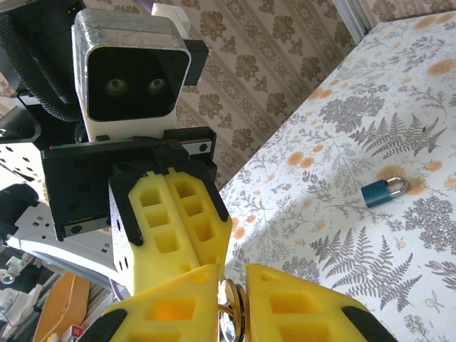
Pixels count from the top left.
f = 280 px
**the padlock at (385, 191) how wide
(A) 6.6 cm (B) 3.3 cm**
B

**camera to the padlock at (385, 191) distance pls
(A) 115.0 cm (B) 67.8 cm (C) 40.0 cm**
C

